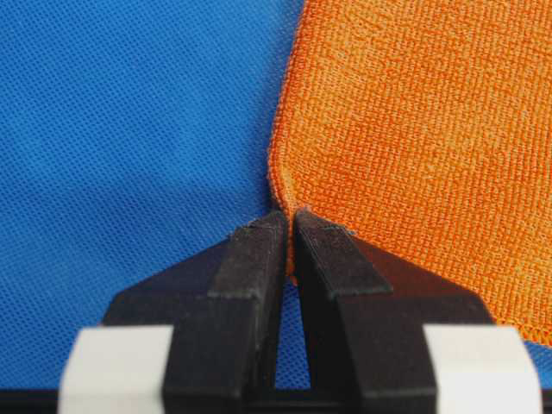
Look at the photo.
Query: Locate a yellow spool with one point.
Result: I can't see the yellow spool here.
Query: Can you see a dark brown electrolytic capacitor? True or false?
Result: false
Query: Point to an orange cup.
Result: No orange cup in view, so I can't say.
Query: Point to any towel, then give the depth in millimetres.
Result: 415,129, 167 millimeters
